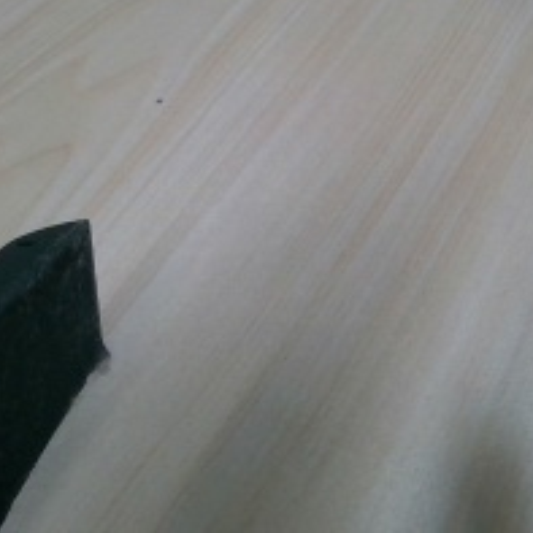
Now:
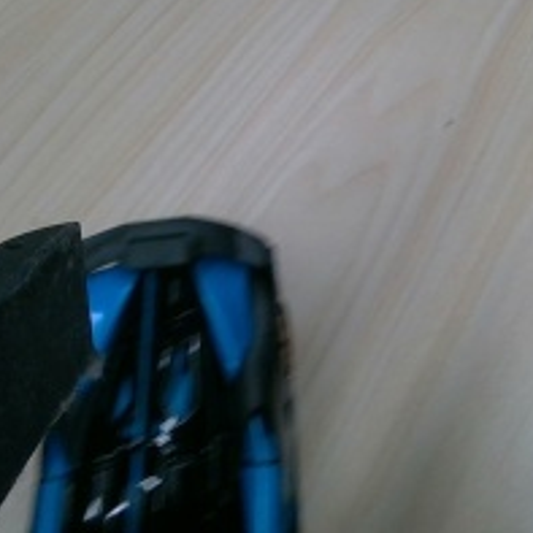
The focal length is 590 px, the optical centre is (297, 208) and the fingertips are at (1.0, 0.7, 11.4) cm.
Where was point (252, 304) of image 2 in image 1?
out of view
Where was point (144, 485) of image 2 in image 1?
out of view
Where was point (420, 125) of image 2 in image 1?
[126, 103]
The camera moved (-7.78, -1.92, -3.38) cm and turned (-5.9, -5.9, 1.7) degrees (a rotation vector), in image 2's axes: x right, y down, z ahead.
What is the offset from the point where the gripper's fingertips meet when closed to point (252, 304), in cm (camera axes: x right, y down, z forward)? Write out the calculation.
Same point in image 1: out of view, so can't triangulate
Estimated depth ≈ 15.5 cm
Right of the camera = (x - centre x) * depth / focal length = (252 - 297) * 15.5 / 590 = -1.2 cm
Down from the camera = (y - centre y) * depth / focal length = (304 - 208) * 15.5 / 590 = 2.5 cm
Offset = (right, down, depth) - fingertips = (-1.2, 2.5, 15.5) - (1.0, 0.7, 11.4) = (-2.2, 1.8, 4.1) cm
Between the fingers? no
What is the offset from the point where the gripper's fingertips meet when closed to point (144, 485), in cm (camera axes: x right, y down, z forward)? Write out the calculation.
Same point in image 1: out of view, so can't triangulate
Estimated depth ≈ 13.3 cm
Right of the camera = (x - centre x) * depth / focal length = (144 - 297) * 13.3 / 590 = -3.4 cm
Down from the camera = (y - centre y) * depth / focal length = (485 - 208) * 13.3 / 590 = 6.2 cm
Offset = (right, down, depth) - fingertips = (-3.4, 6.2, 13.3) - (1.0, 0.7, 11.4) = (-4.4, 5.5, 1.9) cm
Between the fingers? no
